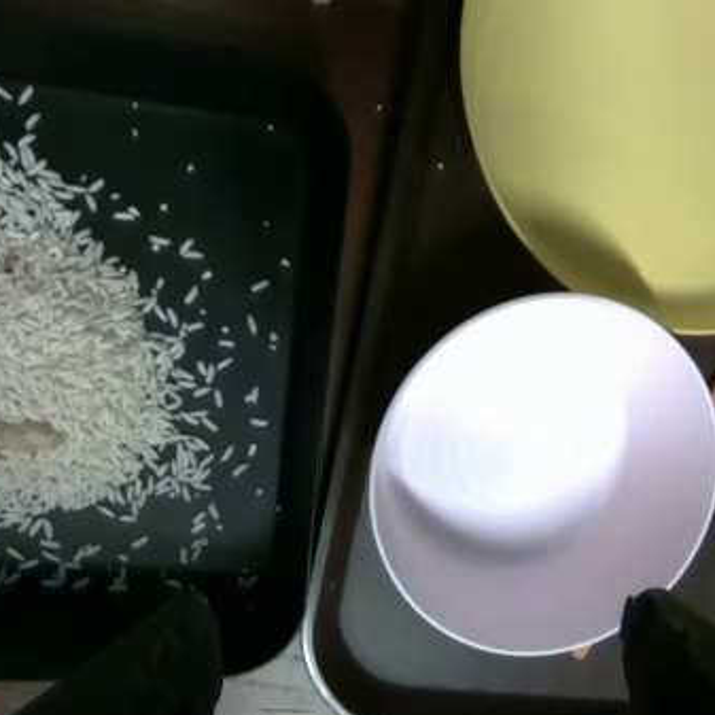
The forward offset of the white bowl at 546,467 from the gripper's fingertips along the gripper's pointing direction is 154 mm.
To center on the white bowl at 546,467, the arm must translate right.
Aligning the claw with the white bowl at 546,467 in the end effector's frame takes 50 mm right and 74 mm down.
